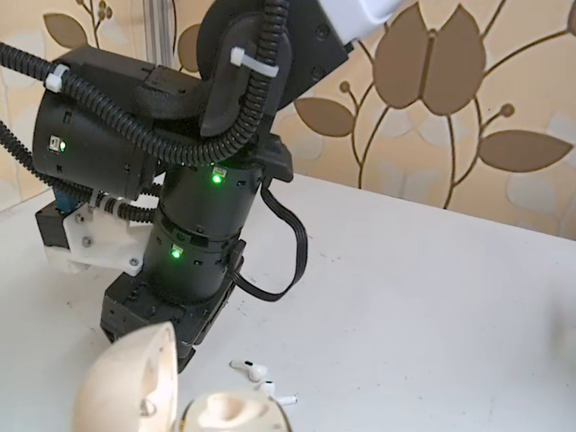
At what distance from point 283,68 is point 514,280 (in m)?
0.417

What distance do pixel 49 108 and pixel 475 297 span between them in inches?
17.15

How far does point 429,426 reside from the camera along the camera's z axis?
0.358 metres

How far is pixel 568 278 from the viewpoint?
0.546 metres

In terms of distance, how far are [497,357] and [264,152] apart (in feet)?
0.977

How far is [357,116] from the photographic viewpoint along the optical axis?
74.8 cm

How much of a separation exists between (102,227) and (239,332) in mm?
162

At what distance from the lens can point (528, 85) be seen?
639mm

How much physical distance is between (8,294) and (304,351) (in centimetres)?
30.6

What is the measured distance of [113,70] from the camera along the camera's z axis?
236 millimetres

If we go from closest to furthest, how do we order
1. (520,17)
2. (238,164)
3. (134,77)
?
(134,77)
(238,164)
(520,17)

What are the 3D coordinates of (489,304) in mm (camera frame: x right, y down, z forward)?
(201, 85, 495)

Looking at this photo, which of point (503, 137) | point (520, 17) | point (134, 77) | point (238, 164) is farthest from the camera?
point (503, 137)

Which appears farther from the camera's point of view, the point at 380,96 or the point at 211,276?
the point at 380,96

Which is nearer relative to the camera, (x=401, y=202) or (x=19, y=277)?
(x=19, y=277)

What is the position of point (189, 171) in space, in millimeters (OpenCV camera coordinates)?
(-57, -24, 259)

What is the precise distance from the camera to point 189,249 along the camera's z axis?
11.32 inches

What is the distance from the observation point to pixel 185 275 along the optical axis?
0.297 metres

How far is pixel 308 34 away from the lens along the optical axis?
0.228 meters

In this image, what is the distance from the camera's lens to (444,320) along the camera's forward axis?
46.5 cm

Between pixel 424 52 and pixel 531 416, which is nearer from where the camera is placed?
pixel 531 416

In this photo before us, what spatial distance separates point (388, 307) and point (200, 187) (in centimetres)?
27.8

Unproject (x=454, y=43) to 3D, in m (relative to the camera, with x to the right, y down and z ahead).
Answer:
(0.219, -0.217, 0.657)
